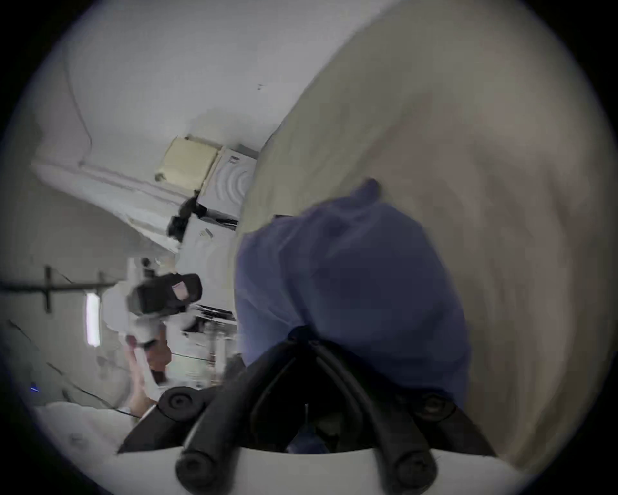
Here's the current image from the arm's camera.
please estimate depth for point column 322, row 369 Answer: approx. 7.3 centimeters
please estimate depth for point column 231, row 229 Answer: approx. 126.4 centimeters
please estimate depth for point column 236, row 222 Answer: approx. 131.5 centimeters
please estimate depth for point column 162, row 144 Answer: approx. 124.0 centimeters
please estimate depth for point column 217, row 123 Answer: approx. 111.4 centimeters
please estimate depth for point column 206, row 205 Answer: approx. 118.5 centimeters
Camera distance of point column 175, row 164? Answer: approx. 119.4 centimeters
